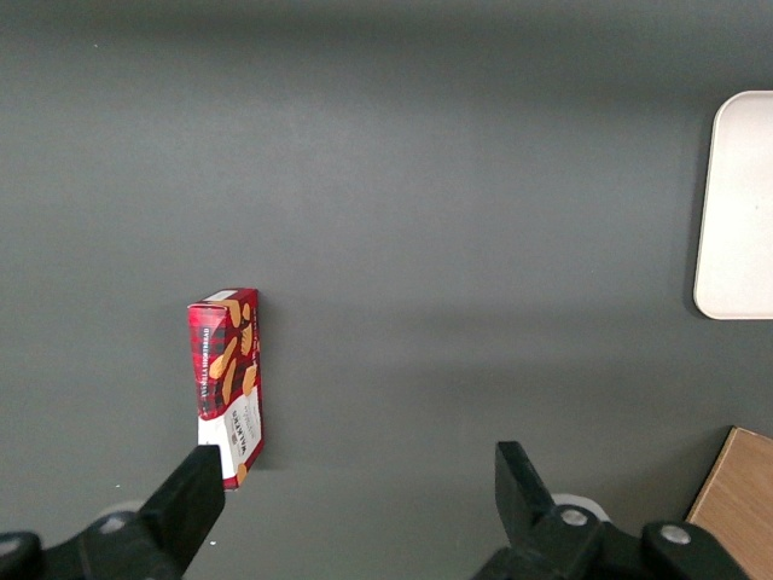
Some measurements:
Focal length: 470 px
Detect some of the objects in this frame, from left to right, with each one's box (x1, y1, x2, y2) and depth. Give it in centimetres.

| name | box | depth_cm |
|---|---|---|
| red cookie box | [188, 288, 263, 489] | 45.2 |
| brown wooden board | [687, 427, 773, 580] | 53.9 |
| white plastic tray | [694, 91, 773, 319] | 54.7 |

